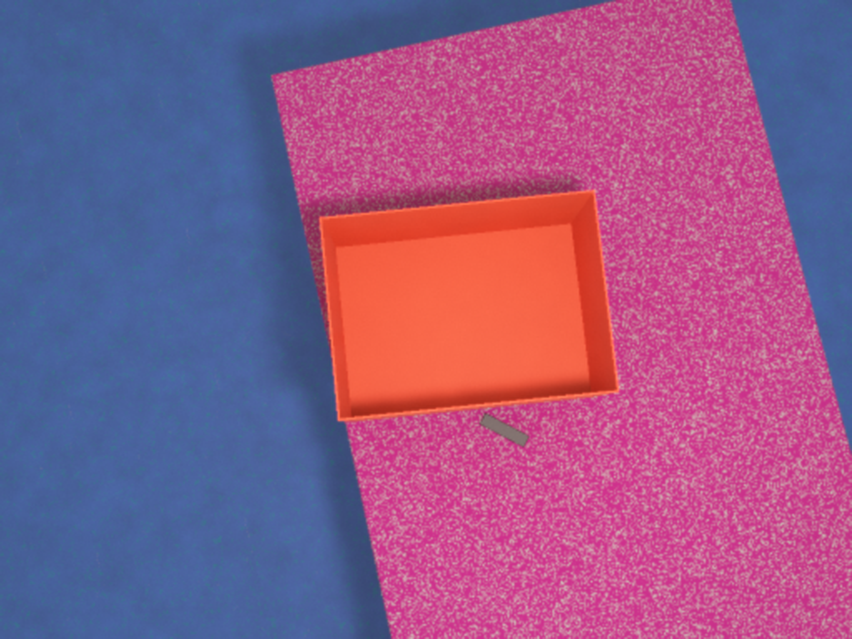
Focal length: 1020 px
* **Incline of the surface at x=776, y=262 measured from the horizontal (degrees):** 0°
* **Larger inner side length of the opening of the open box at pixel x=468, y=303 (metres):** 0.283 meters
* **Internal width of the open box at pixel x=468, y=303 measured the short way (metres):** 0.206 meters
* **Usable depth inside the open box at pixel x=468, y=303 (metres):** 0.165 meters
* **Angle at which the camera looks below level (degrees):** 84°
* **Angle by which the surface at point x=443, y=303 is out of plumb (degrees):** 90°
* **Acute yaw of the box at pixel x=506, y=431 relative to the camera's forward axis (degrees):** 61°
